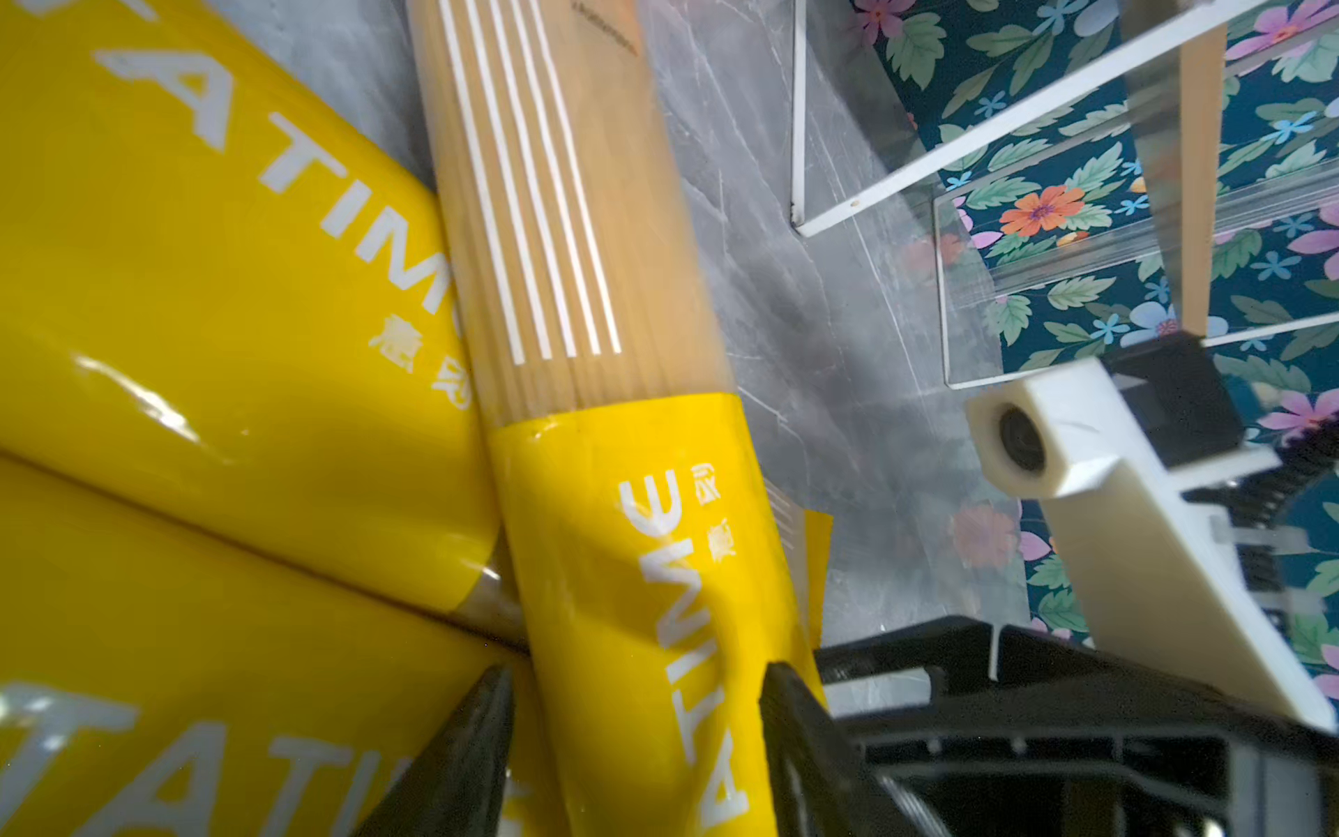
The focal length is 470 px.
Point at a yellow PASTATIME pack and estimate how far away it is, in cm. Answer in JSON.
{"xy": [657, 594], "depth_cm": 9.1}
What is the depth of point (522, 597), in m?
0.098
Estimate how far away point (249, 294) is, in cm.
7.5
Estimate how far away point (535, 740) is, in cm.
10.3
